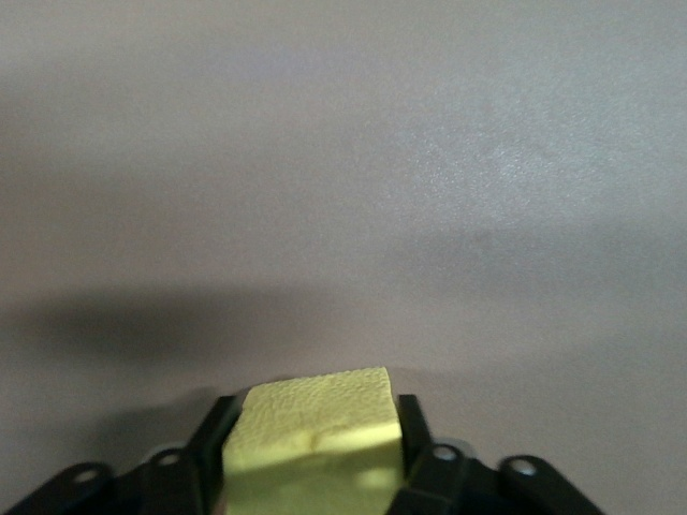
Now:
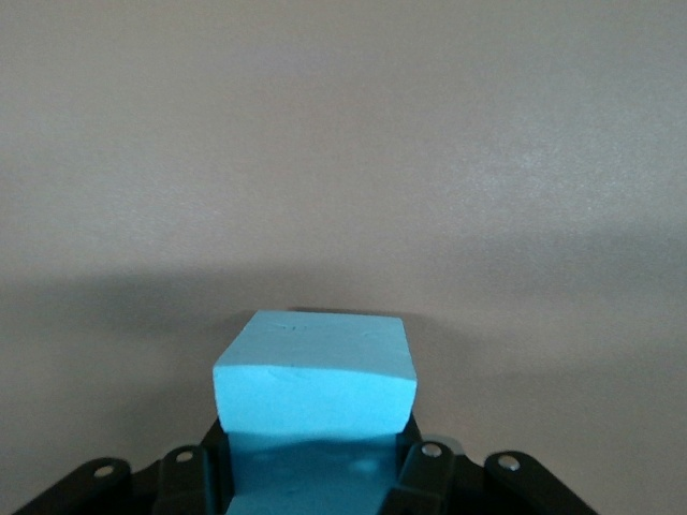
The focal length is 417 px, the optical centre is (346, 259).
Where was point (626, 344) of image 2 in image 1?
[596, 194]
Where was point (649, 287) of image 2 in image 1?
[615, 131]
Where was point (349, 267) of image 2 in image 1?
[298, 131]
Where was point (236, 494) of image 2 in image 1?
moved
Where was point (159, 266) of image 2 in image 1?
[86, 146]
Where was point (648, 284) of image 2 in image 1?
[614, 129]
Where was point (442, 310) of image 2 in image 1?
[402, 171]
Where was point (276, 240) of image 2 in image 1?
[216, 107]
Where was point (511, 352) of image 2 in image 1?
[478, 211]
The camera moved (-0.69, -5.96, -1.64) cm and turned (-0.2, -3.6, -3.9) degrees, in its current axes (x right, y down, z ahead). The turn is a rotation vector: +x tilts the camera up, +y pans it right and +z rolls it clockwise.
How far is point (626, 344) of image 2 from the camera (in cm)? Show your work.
Same point in image 1: (596, 194)
Lens distortion: small
Corrected for the turn = (596, 194) rotated by (0.2, 3.6, 3.9) degrees = (637, 209)
Disparity in y = 209 - 344 = -135 px
Pixels from centre = 209 - 259 = -50 px
Depth = (focal length · move down - pixels from centre · move ahead) / disparity = (417 · (-5.96) - (-50) · (-1.64)) / (-135) = (-2485.32 - 82) / (-135) = -2567.32 / (-135) = 19.0 cm
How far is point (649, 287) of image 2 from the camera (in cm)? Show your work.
Same point in image 1: (615, 131)
Lens distortion: small
Corrected for the turn = (615, 131) rotated by (0.2, 3.6, 3.9) degrees = (663, 144)
Disparity in y = 144 - 287 = -143 px
Pixels from centre = 144 - 259 = -115 px
Depth = (focal length · move down - pixels from centre · move ahead) / disparity = (417 · (-5.96) - (-115) · (-1.64)) / (-143) = (-2485.32 - 188.6) / (-143) = -2673.92 / (-143) = 18.7 cm
